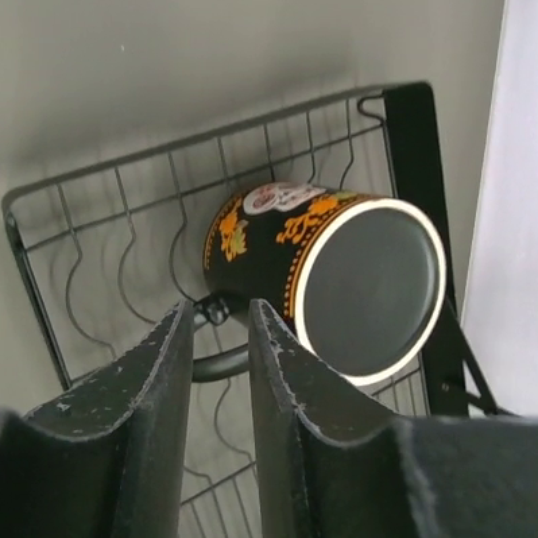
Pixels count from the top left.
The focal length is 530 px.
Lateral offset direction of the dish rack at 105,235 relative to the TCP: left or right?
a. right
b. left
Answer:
b
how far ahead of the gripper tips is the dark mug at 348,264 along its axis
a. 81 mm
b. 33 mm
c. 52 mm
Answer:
a
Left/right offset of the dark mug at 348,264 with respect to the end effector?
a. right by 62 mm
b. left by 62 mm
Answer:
a
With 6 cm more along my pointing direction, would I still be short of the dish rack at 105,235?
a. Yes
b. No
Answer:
a
